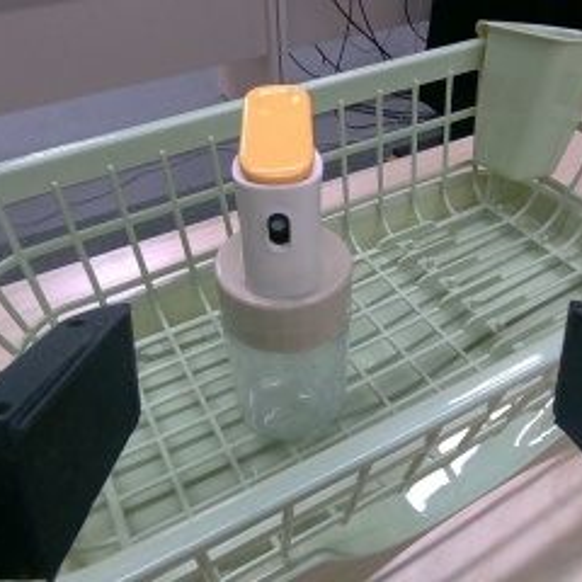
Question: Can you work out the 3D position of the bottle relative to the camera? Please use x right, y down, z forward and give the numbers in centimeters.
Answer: (-0.9, -1.2, 19.6)

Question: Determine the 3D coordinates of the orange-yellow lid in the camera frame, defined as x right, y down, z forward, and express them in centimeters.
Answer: (-1.0, -4.6, 17.8)

